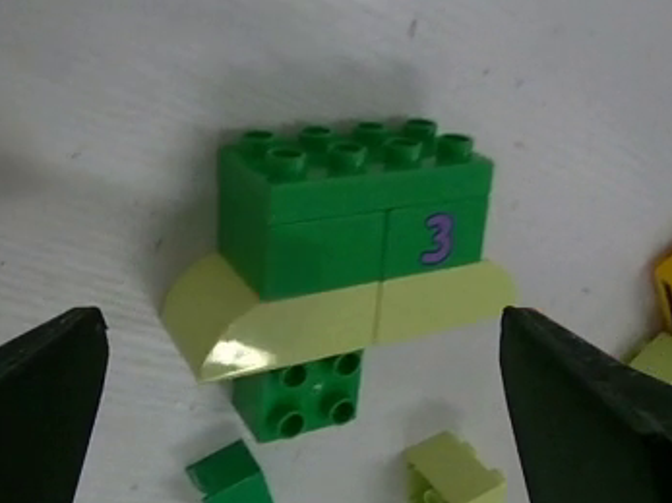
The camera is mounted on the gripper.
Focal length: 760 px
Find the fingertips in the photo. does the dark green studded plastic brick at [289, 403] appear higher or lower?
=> Lower.
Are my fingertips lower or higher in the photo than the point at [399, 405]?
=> Higher.
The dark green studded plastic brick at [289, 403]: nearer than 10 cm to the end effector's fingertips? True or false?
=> True.
